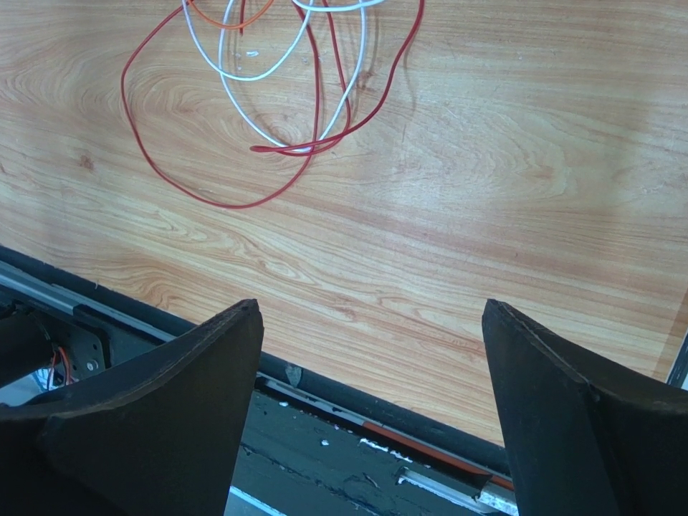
Find the distance between the surface at (x=540, y=458) and the camera. (Unit: millimeters) -> 95 mm
Find the distance between the surface at (x=684, y=168) and the camera. (Unit: millimeters) -> 192 mm
Find the distance between the surface at (x=308, y=247) and the camera. (Unit: millimeters) -> 309 mm
Find the distance between the surface at (x=305, y=180) and the camera. (Unit: millimeters) -> 293 mm
